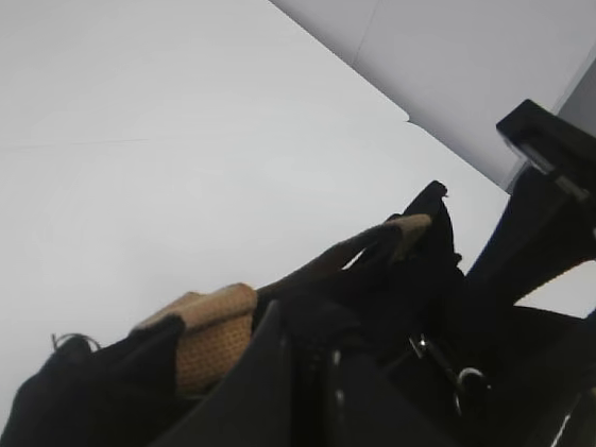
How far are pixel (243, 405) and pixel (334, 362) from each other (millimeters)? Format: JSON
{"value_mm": 19}
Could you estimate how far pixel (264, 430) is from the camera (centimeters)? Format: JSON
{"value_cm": 7.0}
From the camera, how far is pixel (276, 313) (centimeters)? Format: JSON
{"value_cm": 10.9}
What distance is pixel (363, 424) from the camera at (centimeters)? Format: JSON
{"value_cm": 7.2}
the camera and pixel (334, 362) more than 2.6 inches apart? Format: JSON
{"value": true}
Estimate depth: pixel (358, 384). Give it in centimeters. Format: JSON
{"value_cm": 8.3}
